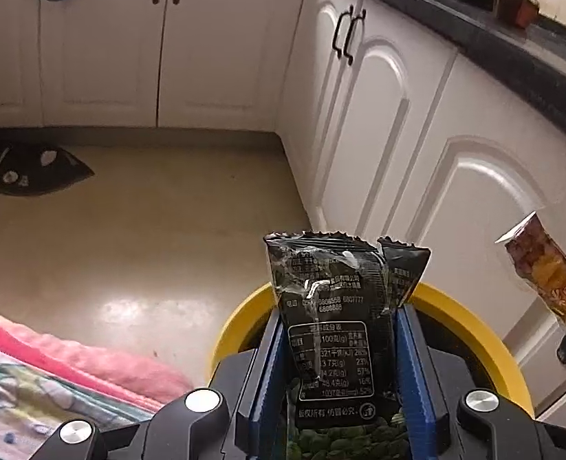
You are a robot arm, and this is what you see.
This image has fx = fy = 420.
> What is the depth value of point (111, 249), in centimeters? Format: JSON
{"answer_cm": 105.5}
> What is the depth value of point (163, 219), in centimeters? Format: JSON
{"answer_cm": 117.4}
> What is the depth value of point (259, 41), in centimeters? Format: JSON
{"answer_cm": 122.2}
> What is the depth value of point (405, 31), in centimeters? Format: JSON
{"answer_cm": 61.5}
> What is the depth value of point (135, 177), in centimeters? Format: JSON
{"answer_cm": 129.6}
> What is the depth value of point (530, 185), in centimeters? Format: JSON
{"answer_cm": 37.3}
